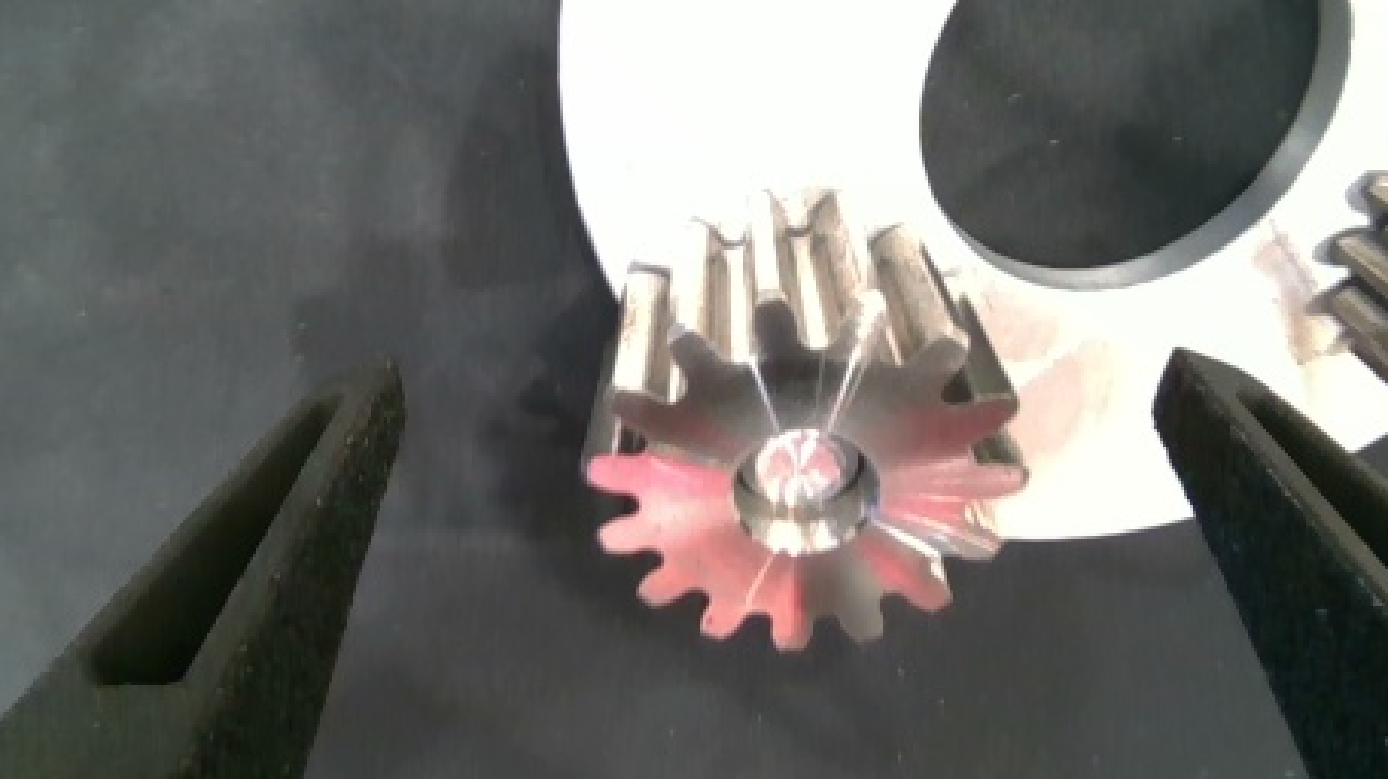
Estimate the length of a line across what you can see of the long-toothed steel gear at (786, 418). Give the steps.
Real size ~ 5.7 cm
Endpoints: (702, 225), (879, 632)
Size in the image = sqrt((879 - 702)**2 + (632 - 225)**2) = 444 px
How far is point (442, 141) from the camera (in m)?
0.13
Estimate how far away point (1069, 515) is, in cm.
15.4
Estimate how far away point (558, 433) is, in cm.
15.9
